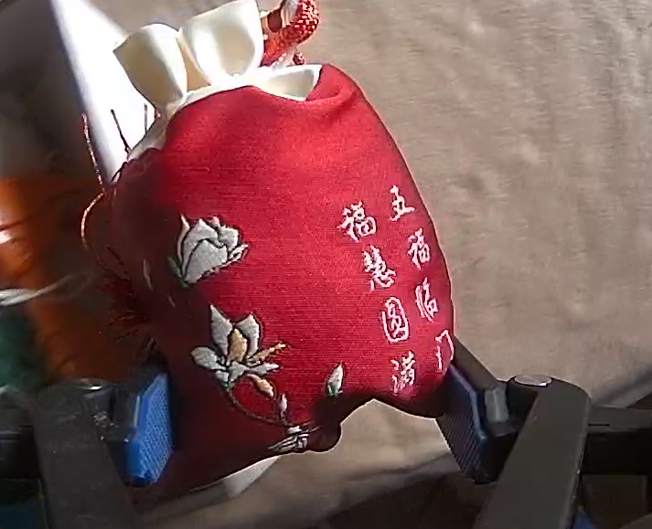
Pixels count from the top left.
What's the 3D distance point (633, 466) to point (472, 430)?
Straight line: 3 centimeters.

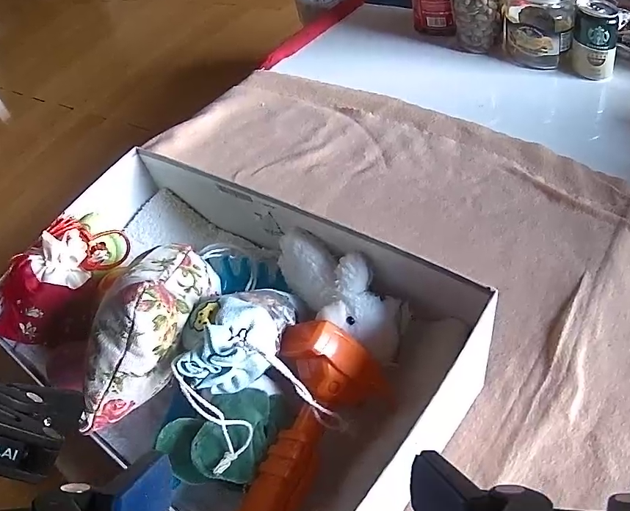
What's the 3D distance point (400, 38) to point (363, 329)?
Straight line: 53 centimeters.

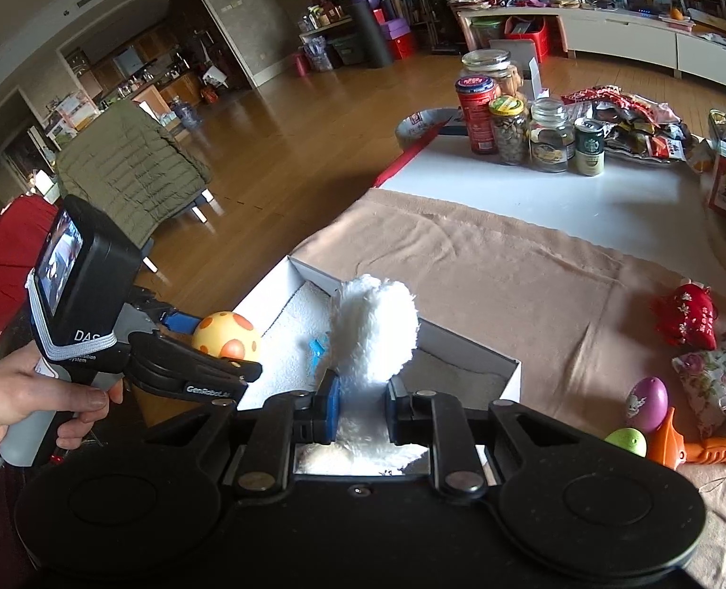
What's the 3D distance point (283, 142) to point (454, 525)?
Straight line: 225 centimeters.

